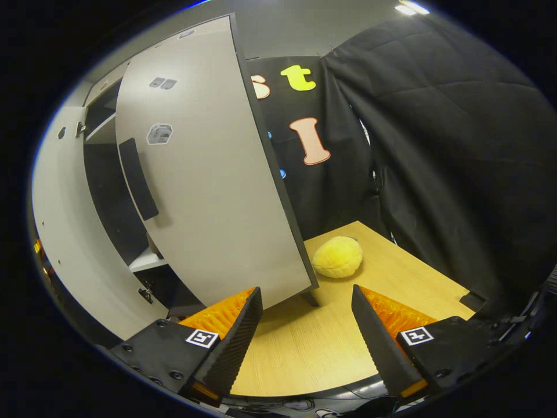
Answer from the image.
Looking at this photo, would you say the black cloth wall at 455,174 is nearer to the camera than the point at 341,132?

yes

